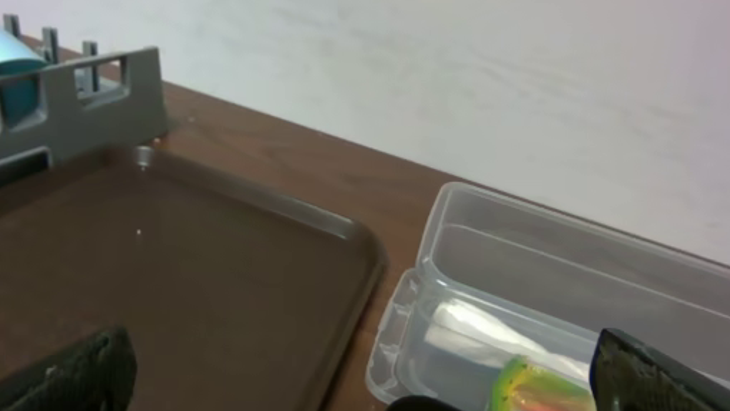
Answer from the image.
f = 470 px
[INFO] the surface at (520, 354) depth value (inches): 12
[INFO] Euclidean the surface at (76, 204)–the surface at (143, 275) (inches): 4
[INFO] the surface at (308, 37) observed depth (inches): 23
